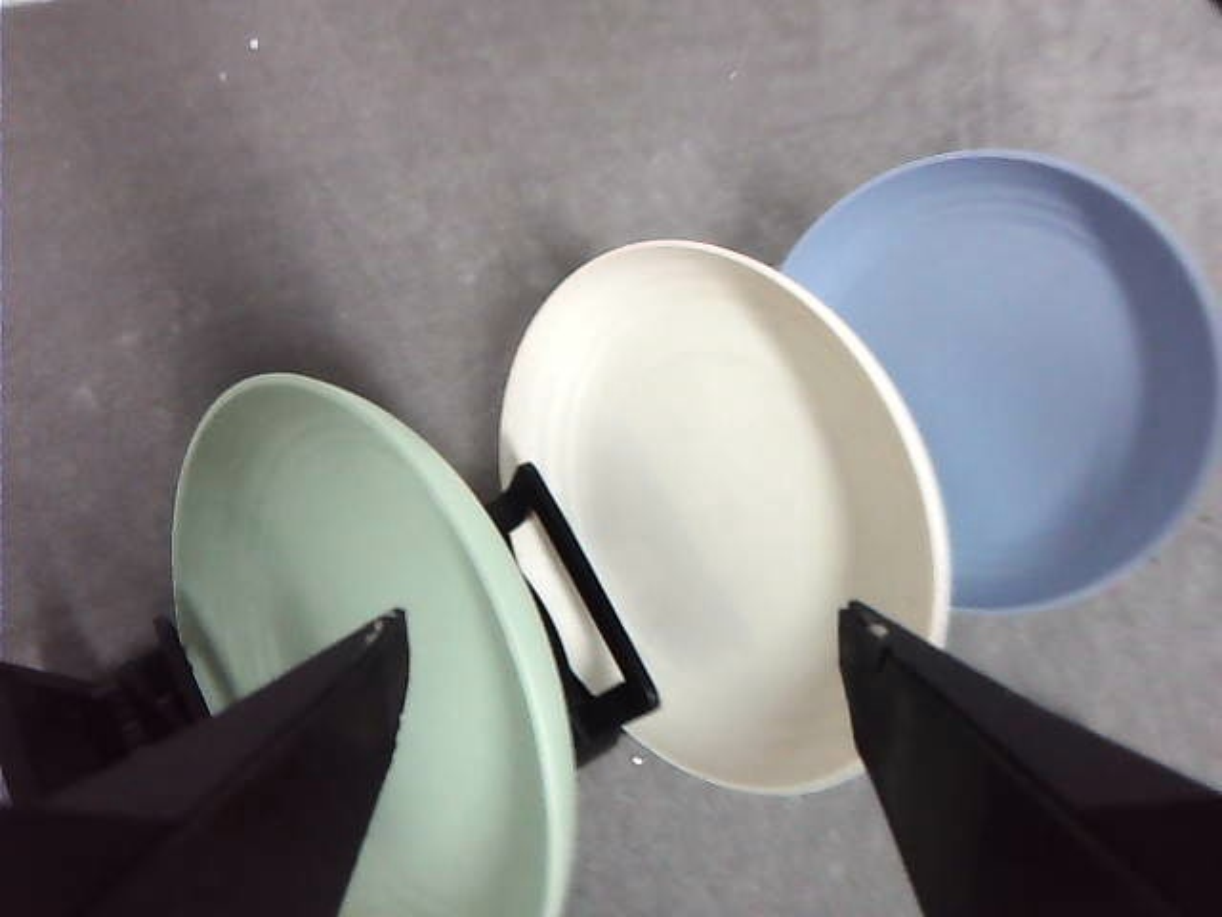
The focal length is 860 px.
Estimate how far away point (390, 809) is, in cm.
28.7
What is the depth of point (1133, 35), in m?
0.700
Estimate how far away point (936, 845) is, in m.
0.103
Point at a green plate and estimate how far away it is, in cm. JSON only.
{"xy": [319, 516], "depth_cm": 28.8}
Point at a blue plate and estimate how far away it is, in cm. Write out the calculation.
Pixel: (1037, 316)
Edge pixels: (934, 158), (1139, 559)
Span in pixels = sqrt((1139 - 934)^2 + (559 - 158)^2) = 450 px
Actual span: about 18.3 cm
Distance from the camera = focal length * actual span / span in pixels = 860 * 18.3 / 450 = 35.0 cm
